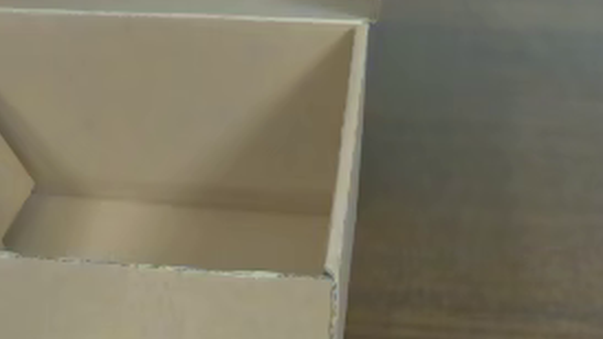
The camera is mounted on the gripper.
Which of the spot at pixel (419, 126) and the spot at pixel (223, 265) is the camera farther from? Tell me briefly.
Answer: I think the spot at pixel (419, 126).
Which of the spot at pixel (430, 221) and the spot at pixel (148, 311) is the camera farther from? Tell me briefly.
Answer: I think the spot at pixel (430, 221).
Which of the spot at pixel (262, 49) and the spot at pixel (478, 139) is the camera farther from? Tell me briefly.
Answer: I think the spot at pixel (478, 139).
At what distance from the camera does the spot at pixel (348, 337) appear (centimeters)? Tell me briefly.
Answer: Roughly 28.4 centimetres from the viewpoint.
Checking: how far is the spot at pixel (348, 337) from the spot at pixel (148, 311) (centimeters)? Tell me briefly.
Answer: 11.6 centimetres
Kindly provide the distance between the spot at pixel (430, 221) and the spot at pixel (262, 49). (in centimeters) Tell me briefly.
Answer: ~11.4 centimetres
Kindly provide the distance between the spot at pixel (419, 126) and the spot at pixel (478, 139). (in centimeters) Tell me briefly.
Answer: About 3.2 centimetres apart.
